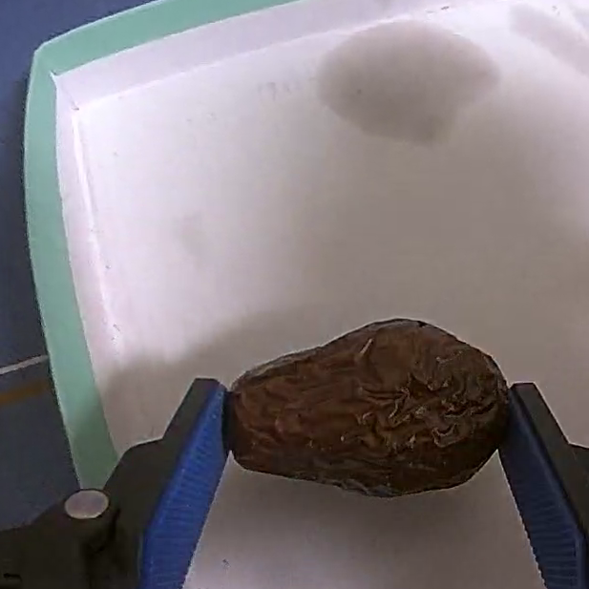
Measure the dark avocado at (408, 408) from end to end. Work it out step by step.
True size ≈ 5.3 cm
Endpoints: (226, 408), (507, 408)
Apparent size = 507 − 226 = 281 px
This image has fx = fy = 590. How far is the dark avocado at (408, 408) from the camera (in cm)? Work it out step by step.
Distance from the camera = focal length × true size / apparent size = 590 × 5.3 / 281 = 11.1 cm
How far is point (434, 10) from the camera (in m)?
0.199
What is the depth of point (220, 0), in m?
0.165
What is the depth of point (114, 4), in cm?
19.2
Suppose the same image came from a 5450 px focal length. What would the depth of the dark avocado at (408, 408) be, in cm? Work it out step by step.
Distance from the camera = focal length × true size / apparent size = 5450 × 5.3 / 281 = 102.8 cm
